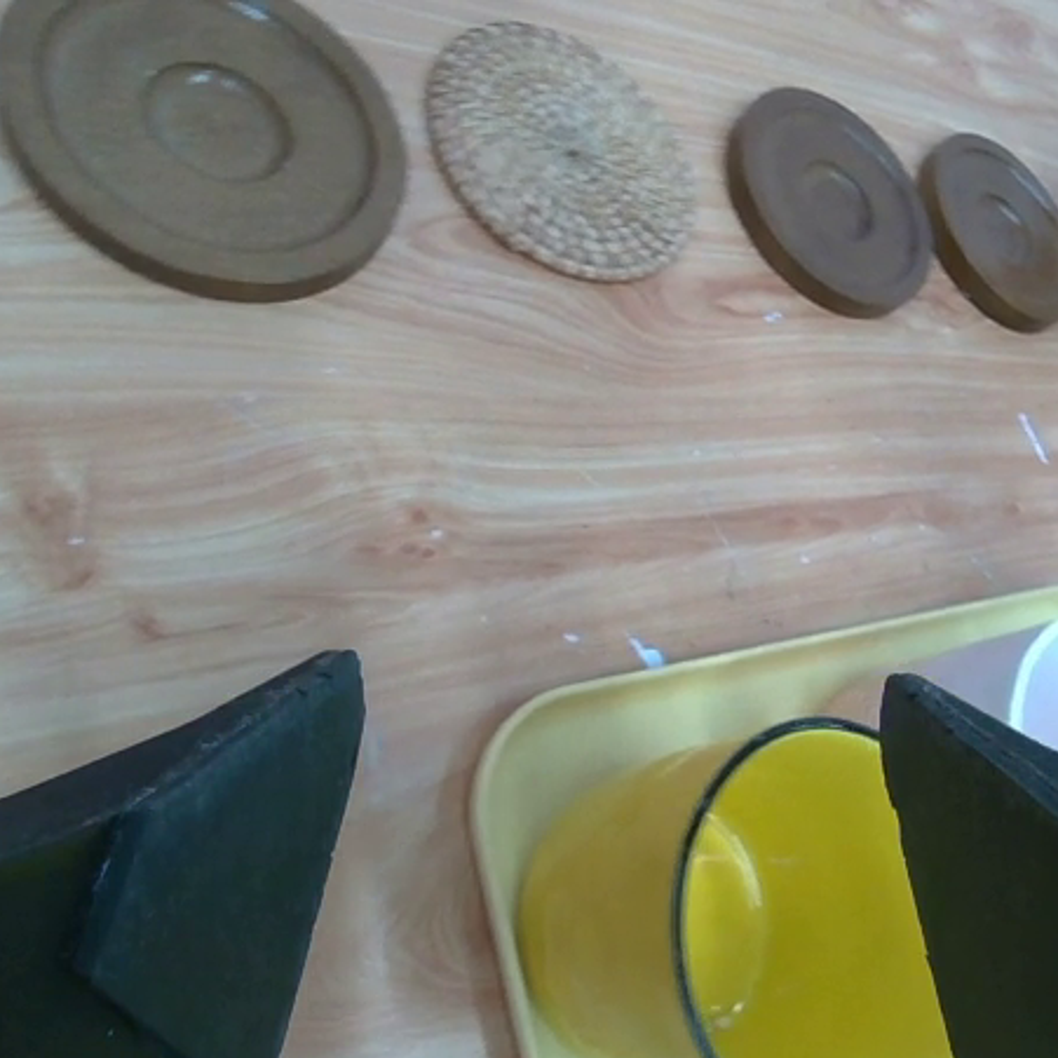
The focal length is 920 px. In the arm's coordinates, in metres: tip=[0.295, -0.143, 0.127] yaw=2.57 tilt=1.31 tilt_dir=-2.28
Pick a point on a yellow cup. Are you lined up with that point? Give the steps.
Yellow cup: at (719, 927)
Where the gripper would land, going straight down: (413, 788)
Error right in the picture ≈ 0.092 m
Error up in the picture ≈ -0.032 m
Picture right, in the arm's axes = (cos(yaw), sin(yaw)) = (cos(2.57), sin(2.57)) = (-0.841, 0.541)
Picture up, in the arm's axes = (-sin(yaw), cos(yaw)) = (-0.541, -0.841)
Move = error right × picture right + error up × picture up = 0.092 × (-0.841, 0.541) + (-0.032) × (-0.541, -0.841) = (-0.060, 0.077) m
Target = tip + move = (0.295, -0.143) + (-0.060, 0.077) = (0.235, -0.066) m
Distance to move = √((-0.060)² + 0.077²) = 0.098 m
Lined up (within 0.02 m)? 0.098 ≥ 0.02, so no
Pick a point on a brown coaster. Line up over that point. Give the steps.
Brown coaster: at (209, 139)
Where the gripper would land, going straight down: (413, 788)
Error right in the picture ≈ -0.086 m
Error up in the picture ≈ 0.173 m
Picture right, in the arm's axes = (cos(yaw), sin(yaw)) = (cos(2.57), sin(2.57)) = (-0.841, 0.541)
Picture up, in the arm's axes = (-sin(yaw), cos(yaw)) = (-0.541, -0.841)
Move = error right × picture right + error up × picture up = -0.086 × (-0.841, 0.541) + 0.173 × (-0.541, -0.841) = (-0.021, -0.192) m
Target = tip + move = (0.295, -0.143) + (-0.021, -0.192) = (0.274, -0.335) m
Distance to move = √((-0.021)² + (-0.192)²) = 0.193 m
Already lined up (within 0.02 m)? 0.193 ≥ 0.02, so no
